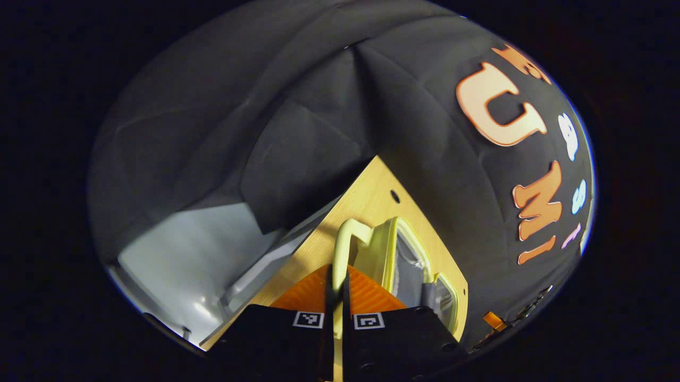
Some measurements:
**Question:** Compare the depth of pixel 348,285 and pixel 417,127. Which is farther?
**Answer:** Pixel 417,127

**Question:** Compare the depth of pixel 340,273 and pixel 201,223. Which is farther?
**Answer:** Pixel 201,223

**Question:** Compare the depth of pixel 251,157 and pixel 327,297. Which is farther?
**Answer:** Pixel 251,157

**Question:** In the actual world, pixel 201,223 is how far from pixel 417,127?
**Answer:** Roughly 44.5 inches

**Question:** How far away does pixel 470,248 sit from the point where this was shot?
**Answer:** Roughly 24.4 inches

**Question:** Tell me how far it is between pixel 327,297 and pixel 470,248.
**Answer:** Roughly 34.6 inches

